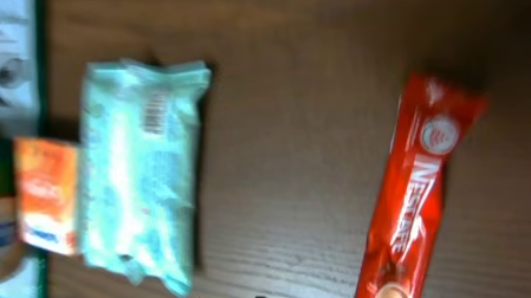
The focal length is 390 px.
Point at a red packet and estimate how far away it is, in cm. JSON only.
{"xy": [438, 112], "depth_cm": 16.1}
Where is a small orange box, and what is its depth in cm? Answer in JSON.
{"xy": [44, 156], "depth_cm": 24.8}
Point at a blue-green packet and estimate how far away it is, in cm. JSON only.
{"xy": [141, 124], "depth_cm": 21.9}
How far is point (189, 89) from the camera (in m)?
0.213
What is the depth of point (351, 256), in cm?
20.1
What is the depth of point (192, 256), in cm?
23.5
